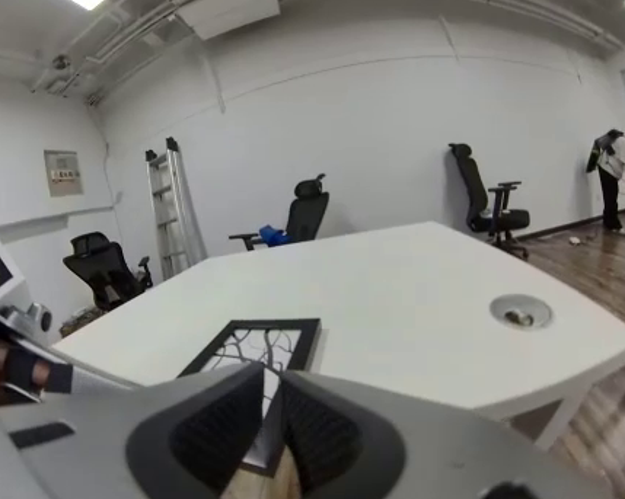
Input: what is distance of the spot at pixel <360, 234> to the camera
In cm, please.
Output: 67.6 cm.
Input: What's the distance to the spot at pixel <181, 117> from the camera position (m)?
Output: 2.038 m.
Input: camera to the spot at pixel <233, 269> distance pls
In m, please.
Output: 0.583 m.
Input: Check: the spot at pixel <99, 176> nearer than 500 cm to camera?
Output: Yes.
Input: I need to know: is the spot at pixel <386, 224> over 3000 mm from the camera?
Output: No.
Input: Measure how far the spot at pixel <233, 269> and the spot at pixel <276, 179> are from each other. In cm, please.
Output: 182.7 cm.
